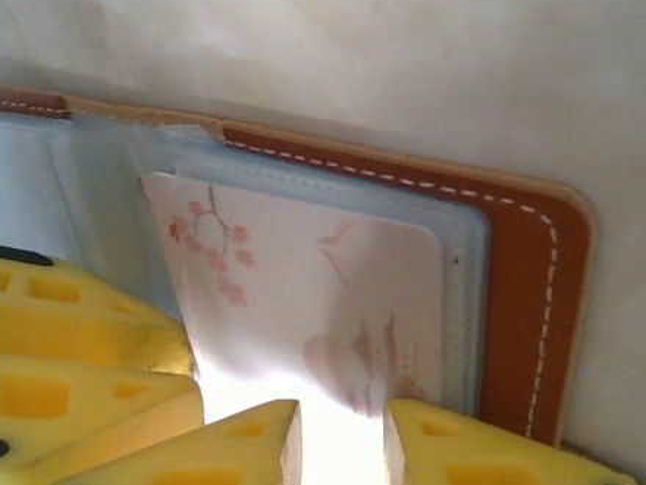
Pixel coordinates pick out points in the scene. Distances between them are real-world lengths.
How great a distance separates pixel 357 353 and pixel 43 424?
0.05 meters

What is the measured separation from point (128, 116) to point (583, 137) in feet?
0.25

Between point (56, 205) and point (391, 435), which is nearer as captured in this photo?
point (391, 435)

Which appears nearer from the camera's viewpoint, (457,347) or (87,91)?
(457,347)

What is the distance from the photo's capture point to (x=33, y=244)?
138mm

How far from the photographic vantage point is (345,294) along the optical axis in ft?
0.29

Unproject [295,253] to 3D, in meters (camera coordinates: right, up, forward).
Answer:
(-0.004, -0.002, 0.090)

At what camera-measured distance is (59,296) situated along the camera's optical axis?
121 millimetres

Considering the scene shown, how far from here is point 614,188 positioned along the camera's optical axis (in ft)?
0.21

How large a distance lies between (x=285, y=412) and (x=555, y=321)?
0.130 feet

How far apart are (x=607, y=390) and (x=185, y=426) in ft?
0.21

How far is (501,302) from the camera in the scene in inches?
3.02

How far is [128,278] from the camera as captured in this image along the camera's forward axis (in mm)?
123

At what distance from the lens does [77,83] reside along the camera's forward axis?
0.12 meters

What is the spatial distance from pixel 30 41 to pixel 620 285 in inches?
4.75

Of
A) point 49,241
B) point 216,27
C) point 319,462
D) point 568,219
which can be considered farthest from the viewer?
point 49,241

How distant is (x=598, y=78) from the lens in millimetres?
59

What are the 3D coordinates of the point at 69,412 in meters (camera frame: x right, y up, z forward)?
(-0.036, -0.024, 0.085)

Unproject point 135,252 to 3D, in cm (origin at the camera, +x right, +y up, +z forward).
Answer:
(-3.8, -0.2, 11.8)

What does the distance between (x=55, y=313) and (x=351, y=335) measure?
2.23 inches

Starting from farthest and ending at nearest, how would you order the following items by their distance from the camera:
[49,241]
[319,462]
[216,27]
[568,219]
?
[49,241]
[319,462]
[216,27]
[568,219]

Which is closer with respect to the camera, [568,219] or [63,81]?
[568,219]

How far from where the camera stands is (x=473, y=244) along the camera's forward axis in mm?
73
